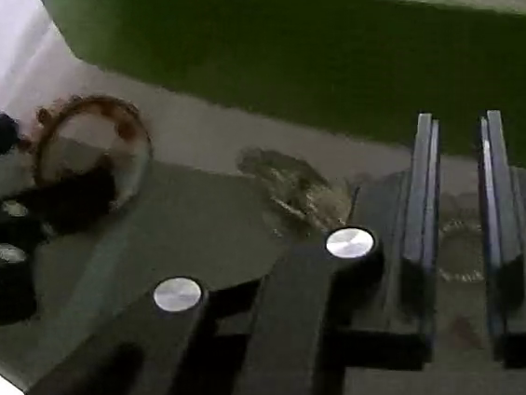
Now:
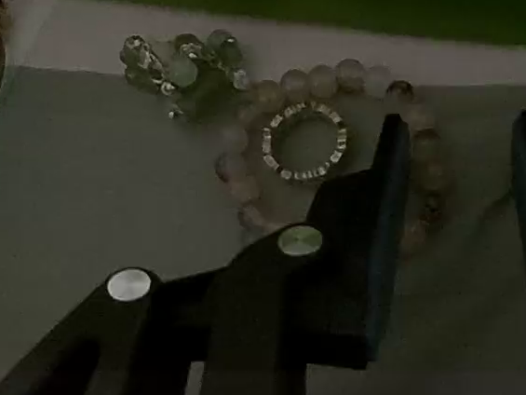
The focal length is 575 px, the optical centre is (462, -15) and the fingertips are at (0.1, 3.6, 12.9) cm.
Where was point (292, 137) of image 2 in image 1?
[444, 249]
